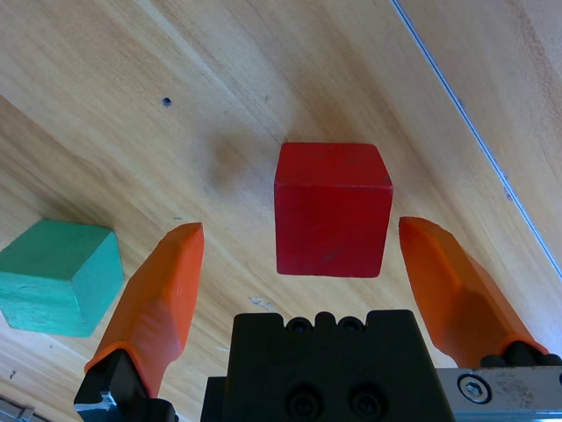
For a two-finger grasp, how wide is the red cube at (332, 209)?
About 39 mm.
which of the red cube at (332, 209) and the green cube at (56, 278) does the camera see from farther away
The green cube is the farther one.
